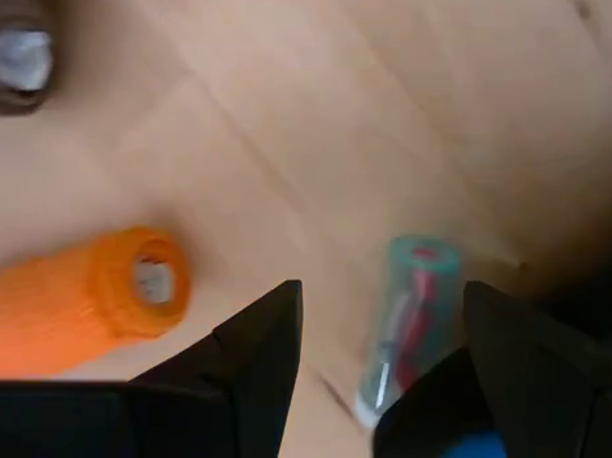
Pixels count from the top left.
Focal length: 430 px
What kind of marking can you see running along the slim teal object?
A red streak
For the orange roll at (x=61, y=300), what's the left/right correction for the gripper? Tell me briefly.
0.091 metres left, roughly.
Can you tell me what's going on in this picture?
Black gripper jaws hover over a pale wooden surface with a few blurry objects on it. An orange cylinder lies on the left, a brown rounded object with a pale centre is in the top left corner, and a slim teal, see-through-looking object with red on it lies near the right jaw. A bit of blue also shows at the bottom right.
What's the remaining forward stroke to the orange roll at (x=61, y=300)? Tell me briefly.
Estimated 0.010 metres.
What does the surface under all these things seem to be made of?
Light-coloured wood
